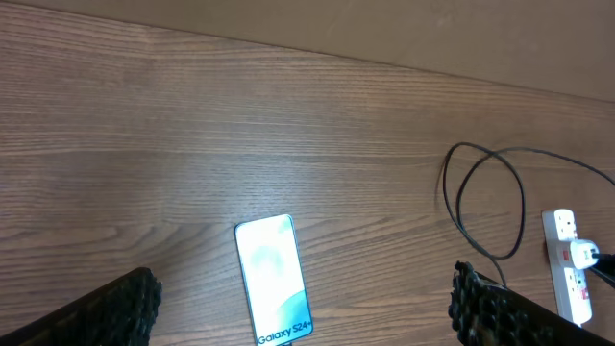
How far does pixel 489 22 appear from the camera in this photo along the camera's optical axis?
44.0 centimetres

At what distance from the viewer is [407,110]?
53.3 centimetres

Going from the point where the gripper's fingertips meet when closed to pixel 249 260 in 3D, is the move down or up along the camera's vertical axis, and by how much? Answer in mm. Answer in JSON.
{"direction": "down", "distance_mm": 76}

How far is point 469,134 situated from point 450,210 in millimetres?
154

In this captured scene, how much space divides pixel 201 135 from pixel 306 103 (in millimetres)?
158

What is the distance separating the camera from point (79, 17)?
37.3cm

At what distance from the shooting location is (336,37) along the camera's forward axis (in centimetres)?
45.4

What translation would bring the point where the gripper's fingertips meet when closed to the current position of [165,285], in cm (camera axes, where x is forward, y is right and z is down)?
(26.7, -16.5, 9.7)

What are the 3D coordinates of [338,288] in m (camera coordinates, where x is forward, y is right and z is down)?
(0.437, 0.043, 0.161)

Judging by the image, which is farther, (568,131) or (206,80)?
(568,131)

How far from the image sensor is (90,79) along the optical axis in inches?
14.46

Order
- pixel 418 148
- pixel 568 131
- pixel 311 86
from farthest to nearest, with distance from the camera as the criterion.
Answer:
pixel 568 131 > pixel 418 148 > pixel 311 86

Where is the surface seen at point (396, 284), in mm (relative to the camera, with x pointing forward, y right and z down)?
(472, 133, 168)

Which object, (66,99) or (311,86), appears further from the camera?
(311,86)

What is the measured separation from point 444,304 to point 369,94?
358 mm

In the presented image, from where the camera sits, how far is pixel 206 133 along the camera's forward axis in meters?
0.406

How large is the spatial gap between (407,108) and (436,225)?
0.666 ft

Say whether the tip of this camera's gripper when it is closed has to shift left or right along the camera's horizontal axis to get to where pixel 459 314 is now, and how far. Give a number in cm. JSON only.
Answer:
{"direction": "right", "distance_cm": 4.7}

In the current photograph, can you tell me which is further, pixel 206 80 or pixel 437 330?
pixel 437 330

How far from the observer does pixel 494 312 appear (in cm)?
7.6

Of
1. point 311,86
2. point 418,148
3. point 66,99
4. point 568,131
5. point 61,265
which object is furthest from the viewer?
point 568,131

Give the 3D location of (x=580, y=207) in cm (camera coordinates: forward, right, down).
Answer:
(66.4, 58.6, 7.2)

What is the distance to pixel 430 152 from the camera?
21.11 inches

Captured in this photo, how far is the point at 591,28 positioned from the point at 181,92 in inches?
23.73

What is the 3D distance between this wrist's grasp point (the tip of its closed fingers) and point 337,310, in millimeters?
374

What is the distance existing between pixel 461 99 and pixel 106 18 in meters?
0.577

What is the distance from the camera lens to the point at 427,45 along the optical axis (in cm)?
48.8
